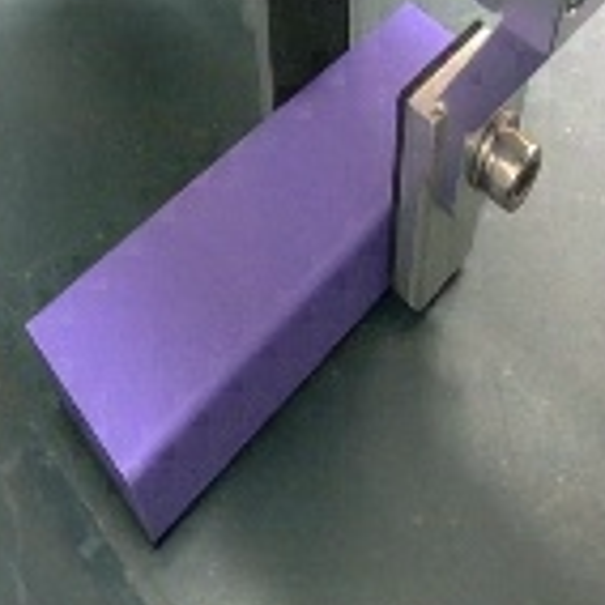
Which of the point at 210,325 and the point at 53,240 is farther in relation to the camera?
the point at 53,240

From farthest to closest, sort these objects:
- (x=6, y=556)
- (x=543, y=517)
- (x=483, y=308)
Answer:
(x=483, y=308)
(x=543, y=517)
(x=6, y=556)

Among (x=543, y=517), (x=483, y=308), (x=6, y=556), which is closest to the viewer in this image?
(x=6, y=556)

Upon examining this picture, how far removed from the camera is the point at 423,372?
0.443ft

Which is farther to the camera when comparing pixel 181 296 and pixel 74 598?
pixel 181 296

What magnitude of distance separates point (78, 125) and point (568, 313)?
120 mm

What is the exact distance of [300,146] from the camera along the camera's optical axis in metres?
0.149

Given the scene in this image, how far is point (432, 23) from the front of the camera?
0.555ft

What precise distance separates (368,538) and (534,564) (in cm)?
3.0

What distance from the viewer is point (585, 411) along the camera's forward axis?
0.428 feet

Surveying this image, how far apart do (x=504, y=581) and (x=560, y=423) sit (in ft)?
0.092

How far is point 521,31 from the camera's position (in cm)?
11.5

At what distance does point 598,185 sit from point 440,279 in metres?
0.049

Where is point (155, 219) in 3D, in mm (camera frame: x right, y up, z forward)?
(-30, 13, 140)

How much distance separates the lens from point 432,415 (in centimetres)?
13.1

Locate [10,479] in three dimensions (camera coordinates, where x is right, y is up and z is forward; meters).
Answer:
(-0.046, -0.021, 0.107)

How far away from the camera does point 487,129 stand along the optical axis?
12.7cm

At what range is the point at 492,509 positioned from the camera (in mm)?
122

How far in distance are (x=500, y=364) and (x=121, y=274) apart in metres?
0.078

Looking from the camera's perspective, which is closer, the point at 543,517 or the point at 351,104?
the point at 543,517

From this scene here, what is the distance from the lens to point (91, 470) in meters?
0.127

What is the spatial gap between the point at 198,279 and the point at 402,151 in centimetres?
4.5

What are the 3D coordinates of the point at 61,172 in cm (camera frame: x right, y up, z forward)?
(-5.7, 2.3, 16.0)
